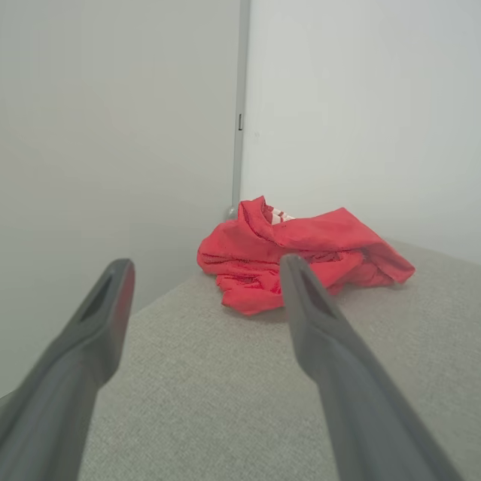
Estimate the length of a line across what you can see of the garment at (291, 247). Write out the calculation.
Physical span ≈ 19.7 cm
Endpoints: (201, 267), (371, 231)
Span in the image = √((371 - 201)² + (267 - 231)²) = 174 px
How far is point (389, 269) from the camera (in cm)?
39.7
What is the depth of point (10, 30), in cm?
44.6
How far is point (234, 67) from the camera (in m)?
0.775
